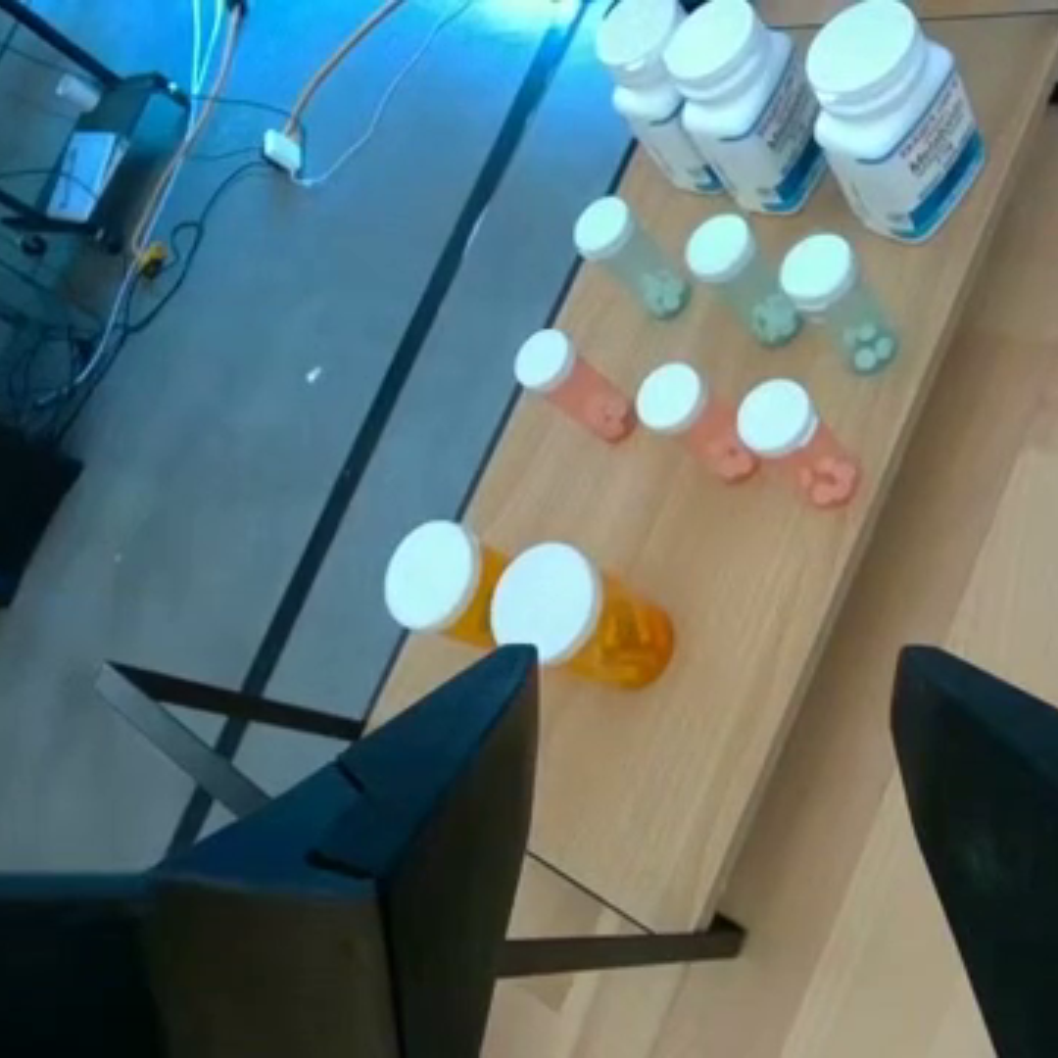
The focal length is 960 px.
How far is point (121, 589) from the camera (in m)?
2.241
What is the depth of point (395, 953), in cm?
6.3
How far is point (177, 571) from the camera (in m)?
2.148
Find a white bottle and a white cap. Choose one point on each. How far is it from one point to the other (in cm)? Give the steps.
White bottle: at (897, 130), depth: about 34.1 cm
White cap: at (545, 606), depth: about 34.0 cm
Gap in the image plane: about 21.3 cm
Depth gap = 34.1 - 34.0 = 0.1 cm
Straight-line distance = sqrt(gap in the image plane^2 + depth gap^2) = sqrt(21.3^2 + 0.1^2) = 21.3 cm
